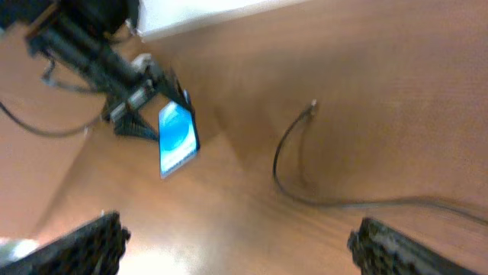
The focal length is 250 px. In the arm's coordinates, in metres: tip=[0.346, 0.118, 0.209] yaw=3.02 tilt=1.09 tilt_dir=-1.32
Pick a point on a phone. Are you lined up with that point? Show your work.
Phone: pixel (178, 134)
Going straight down, the gripper lands at: (365, 263)
Gap right in the image ~ -0.217 m
Gap up in the image ~ 0.185 m
Image right, in the arm's axes = (cos(yaw), sin(yaw)) = (cos(3.02), sin(3.02)) = (-0.993, 0.121)
Image up, in the arm's axes = (-sin(yaw), cos(yaw)) = (-0.121, -0.993)
Move = gap right * image right + gap up * image up = -0.217 * (-0.993, 0.121) + 0.185 * (-0.121, -0.993) = (0.193, -0.210) m
Target = tip + move = (0.346, 0.118) + (0.193, -0.210) = (0.539, -0.092) m
Length of the move = sqrt(0.193**2 + (-0.210)**2) = 0.285 m
Lined up (within 0.02 m)? 0.285 >= 0.02, so no
